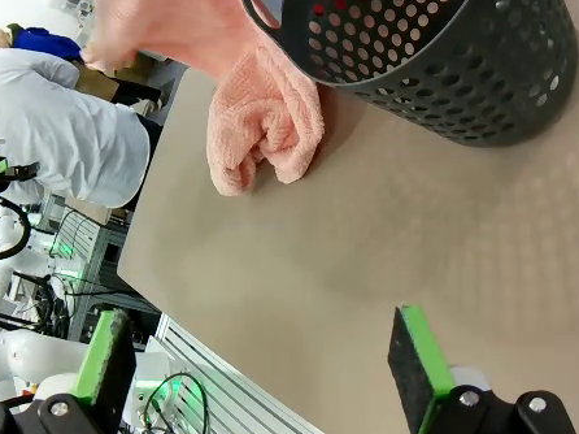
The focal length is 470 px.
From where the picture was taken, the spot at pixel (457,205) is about 464 mm away.
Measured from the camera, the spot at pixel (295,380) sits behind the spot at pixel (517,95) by 224 mm.
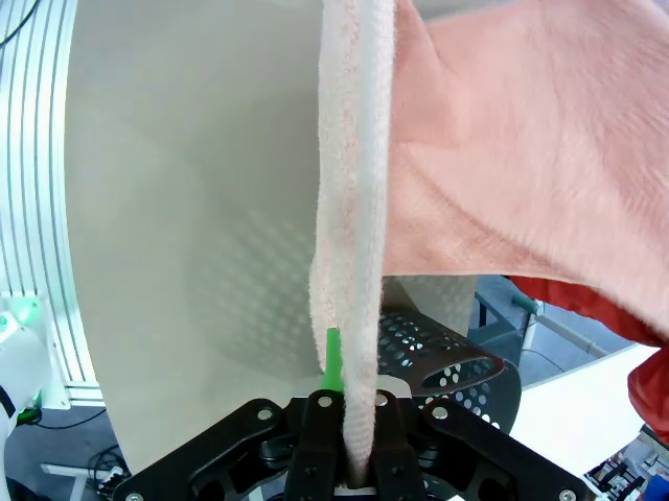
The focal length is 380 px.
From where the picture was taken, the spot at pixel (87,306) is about 425 mm away.
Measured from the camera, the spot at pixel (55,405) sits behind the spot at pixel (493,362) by 175 mm.
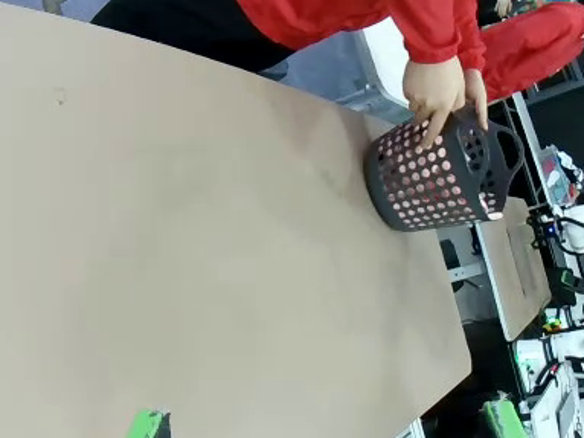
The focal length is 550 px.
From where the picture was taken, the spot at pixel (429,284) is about 1125 mm away.
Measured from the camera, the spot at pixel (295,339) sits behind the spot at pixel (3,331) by 302 mm.
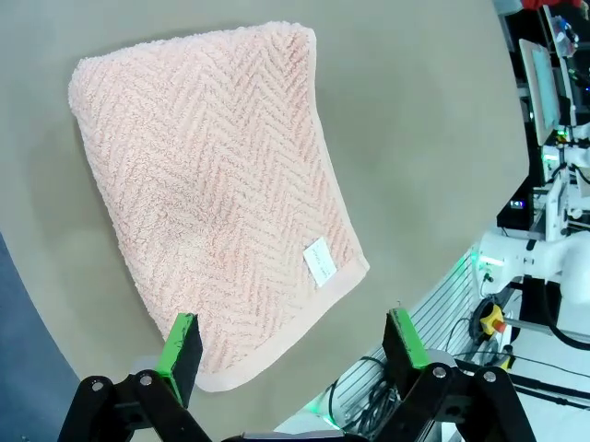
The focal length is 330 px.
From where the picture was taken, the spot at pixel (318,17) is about 333 mm away.
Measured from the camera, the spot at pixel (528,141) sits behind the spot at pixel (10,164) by 1367 mm.
